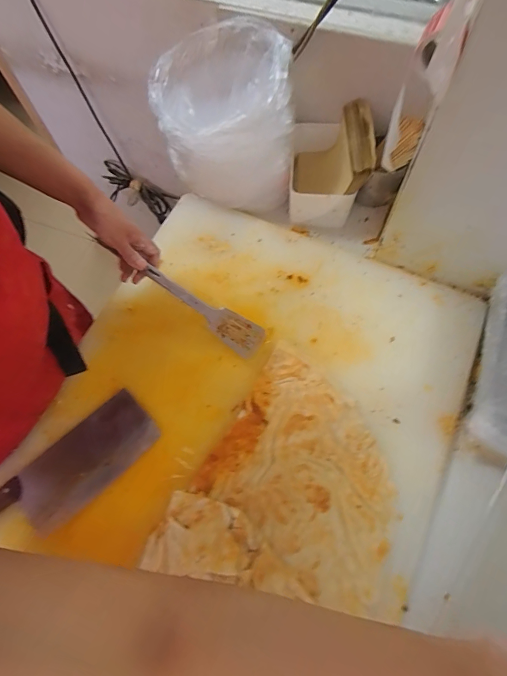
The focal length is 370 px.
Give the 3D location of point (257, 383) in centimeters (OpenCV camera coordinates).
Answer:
(0.6, 7.1, 56.9)

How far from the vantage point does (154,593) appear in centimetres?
27.0

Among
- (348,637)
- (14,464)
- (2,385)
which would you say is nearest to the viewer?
(348,637)

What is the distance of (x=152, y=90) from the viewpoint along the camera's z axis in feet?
2.008

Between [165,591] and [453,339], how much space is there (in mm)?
537

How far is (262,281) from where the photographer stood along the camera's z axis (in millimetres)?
652

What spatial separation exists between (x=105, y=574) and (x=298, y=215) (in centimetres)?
60.5

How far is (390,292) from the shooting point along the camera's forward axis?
24.96 inches

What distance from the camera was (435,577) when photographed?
0.450 m

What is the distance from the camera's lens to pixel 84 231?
5.177 ft

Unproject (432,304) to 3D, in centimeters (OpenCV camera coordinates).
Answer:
(30.3, -5.7, 62.2)

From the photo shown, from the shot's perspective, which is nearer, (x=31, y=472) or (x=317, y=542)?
(x=317, y=542)

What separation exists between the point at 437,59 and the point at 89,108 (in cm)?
85.1

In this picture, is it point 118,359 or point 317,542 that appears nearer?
point 317,542

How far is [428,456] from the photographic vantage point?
1.738 ft

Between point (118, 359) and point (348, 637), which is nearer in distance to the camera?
point (348, 637)

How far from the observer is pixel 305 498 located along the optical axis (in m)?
0.493

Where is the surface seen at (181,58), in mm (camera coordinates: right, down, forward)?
(-124, -483, 635)

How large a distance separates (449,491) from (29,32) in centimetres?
117.4

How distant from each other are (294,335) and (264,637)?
0.421 m

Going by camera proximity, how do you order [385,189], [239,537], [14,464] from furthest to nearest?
1. [385,189]
2. [14,464]
3. [239,537]

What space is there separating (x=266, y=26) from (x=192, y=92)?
157 millimetres

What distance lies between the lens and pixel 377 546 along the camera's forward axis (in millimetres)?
468
